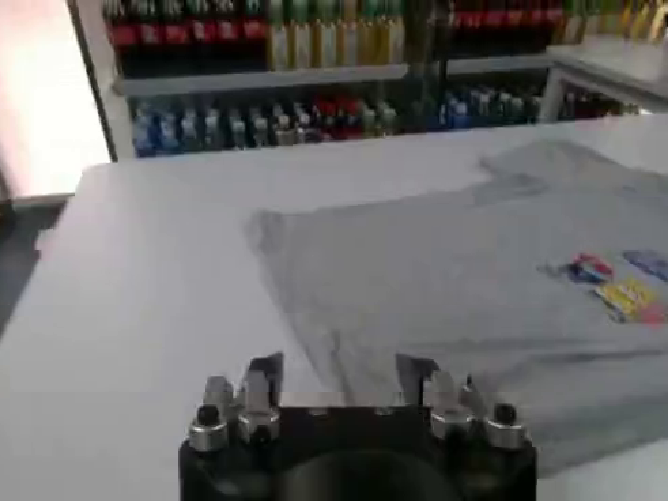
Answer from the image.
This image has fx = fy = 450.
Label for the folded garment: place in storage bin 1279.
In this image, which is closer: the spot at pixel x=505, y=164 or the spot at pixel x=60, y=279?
the spot at pixel x=60, y=279
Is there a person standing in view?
No, nobody is visible.
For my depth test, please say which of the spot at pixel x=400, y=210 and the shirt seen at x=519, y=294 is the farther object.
the spot at pixel x=400, y=210
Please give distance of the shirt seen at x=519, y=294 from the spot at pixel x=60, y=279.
44.3 cm
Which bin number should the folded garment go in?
Bin 1279.
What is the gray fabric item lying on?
A white tabletop.
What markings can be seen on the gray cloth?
It has a small colorful print with red, blue and yellow parts.
